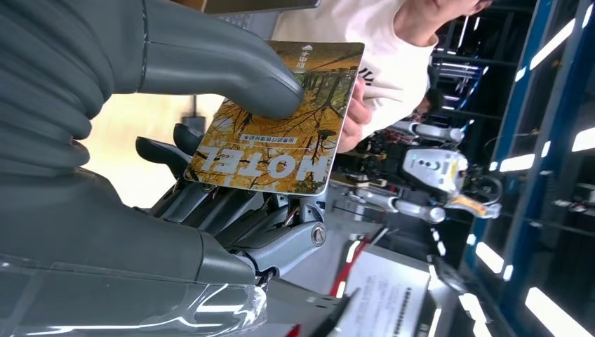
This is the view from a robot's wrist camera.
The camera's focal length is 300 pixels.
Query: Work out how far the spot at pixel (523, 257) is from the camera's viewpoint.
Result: Approximately 3.5 m
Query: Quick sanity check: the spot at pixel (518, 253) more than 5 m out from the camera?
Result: No
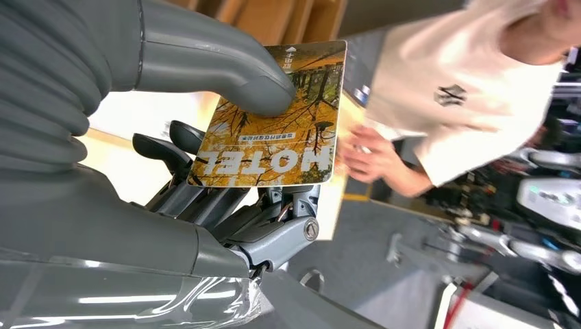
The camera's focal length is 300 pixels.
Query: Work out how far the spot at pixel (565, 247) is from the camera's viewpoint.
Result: Approximately 1.7 m
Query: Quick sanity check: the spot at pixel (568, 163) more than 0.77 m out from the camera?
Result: Yes
